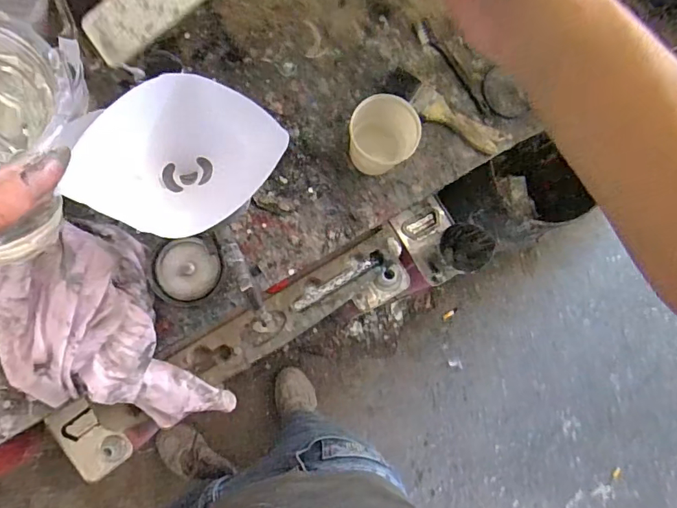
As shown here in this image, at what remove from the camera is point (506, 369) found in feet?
4.411

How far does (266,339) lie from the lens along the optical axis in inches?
27.37

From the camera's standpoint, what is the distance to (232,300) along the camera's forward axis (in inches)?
25.57

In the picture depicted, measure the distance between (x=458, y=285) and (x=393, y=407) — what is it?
391 millimetres

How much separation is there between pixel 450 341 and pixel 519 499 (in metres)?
0.460

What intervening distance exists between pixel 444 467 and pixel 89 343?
106.5 cm

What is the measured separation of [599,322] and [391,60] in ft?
3.586

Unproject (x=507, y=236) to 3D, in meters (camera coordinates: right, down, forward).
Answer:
(0.408, -0.041, 1.129)

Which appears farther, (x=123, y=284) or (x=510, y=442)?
(x=510, y=442)

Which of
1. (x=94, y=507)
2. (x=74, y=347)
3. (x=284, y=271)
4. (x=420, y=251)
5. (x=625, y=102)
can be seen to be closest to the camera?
(x=625, y=102)

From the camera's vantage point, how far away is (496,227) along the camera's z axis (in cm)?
111.7

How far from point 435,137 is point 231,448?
98.5 centimetres

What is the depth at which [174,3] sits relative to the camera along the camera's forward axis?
0.216 metres

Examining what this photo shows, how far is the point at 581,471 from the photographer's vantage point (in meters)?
1.332

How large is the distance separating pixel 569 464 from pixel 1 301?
141.8cm

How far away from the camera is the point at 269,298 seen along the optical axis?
709 millimetres

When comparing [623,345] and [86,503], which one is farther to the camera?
[623,345]

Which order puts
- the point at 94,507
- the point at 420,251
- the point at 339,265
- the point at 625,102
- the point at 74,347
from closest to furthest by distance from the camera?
the point at 625,102 → the point at 74,347 → the point at 339,265 → the point at 420,251 → the point at 94,507

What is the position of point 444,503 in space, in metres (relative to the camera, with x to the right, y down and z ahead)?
(0.290, 0.686, 1.284)

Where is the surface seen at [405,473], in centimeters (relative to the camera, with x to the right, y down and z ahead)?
(18.3, 59.9, 127.3)

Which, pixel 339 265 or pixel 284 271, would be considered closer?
pixel 284 271

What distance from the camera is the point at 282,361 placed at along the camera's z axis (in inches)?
50.61

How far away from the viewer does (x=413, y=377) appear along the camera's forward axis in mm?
1328
